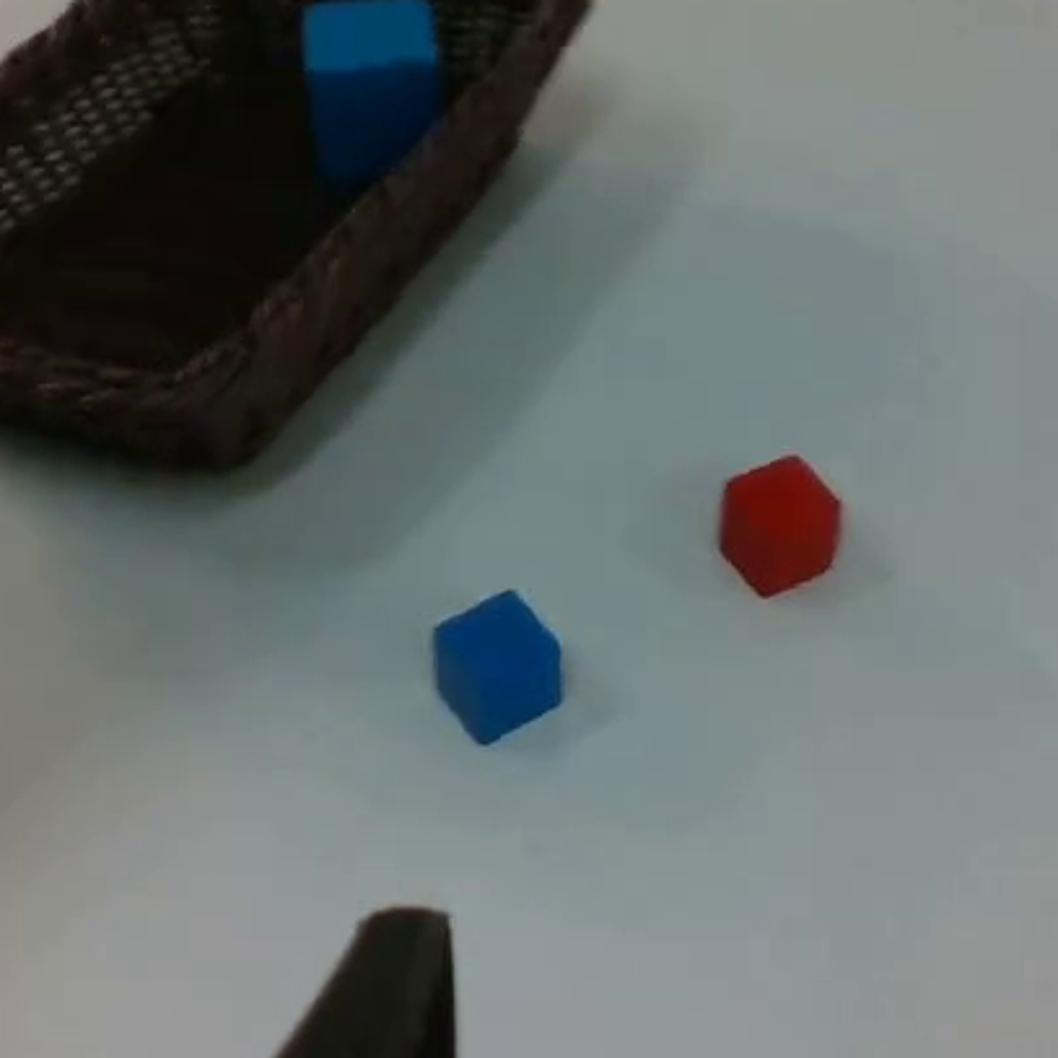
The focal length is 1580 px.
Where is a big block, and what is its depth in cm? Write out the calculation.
Pixel: (372, 84)
Endpoints: (310, 100), (443, 81)
Apparent size = √((443 − 310)² + (100 − 81)²) = 134 px
Physical size ≈ 5.1 cm
Depth = focal length × physical size / apparent size = 1580 × 5.1 / 134 = 60.1 cm
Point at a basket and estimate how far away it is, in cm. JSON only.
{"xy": [6, 351], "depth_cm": 49.8}
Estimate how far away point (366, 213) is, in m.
0.529
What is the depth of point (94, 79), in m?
0.639
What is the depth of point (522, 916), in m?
0.432
